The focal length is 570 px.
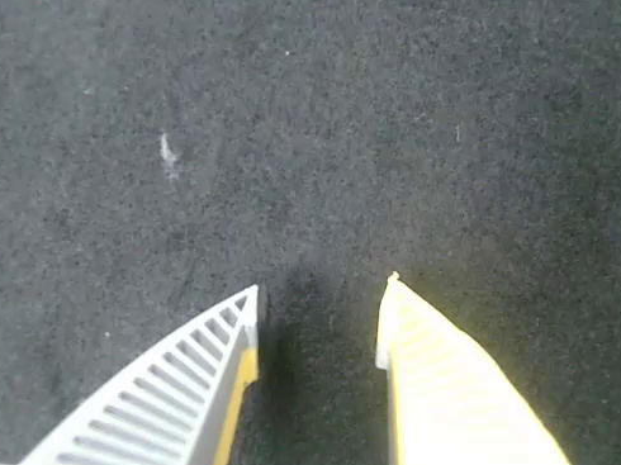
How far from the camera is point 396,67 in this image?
0.16 meters

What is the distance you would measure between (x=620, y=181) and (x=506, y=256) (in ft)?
0.13

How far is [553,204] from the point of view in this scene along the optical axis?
0.15 m

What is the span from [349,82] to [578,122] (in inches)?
2.51

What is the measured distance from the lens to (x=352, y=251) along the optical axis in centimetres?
14.8

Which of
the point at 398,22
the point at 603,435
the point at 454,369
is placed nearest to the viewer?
the point at 454,369

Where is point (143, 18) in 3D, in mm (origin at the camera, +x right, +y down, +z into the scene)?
(-50, -65, 171)

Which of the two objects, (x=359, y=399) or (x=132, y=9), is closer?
(x=359, y=399)

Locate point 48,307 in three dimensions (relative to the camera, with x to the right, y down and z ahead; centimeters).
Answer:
(-6.8, 1.9, 14.9)

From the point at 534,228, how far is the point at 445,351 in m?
0.06

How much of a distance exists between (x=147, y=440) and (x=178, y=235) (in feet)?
0.24

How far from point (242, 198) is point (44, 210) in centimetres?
5.4

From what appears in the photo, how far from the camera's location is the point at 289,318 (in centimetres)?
14.5

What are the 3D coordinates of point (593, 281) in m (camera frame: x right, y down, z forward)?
(0.072, 0.012, 0.150)

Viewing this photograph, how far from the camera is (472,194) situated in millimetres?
149

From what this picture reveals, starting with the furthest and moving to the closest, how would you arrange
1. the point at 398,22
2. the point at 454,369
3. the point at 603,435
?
the point at 398,22 > the point at 603,435 > the point at 454,369

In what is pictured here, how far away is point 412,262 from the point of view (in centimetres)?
14.6

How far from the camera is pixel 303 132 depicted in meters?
0.16

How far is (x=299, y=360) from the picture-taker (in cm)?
14.3

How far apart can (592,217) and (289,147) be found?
0.268 ft

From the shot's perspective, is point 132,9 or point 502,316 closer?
point 502,316

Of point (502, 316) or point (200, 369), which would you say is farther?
point (502, 316)

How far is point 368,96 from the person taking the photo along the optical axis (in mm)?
157
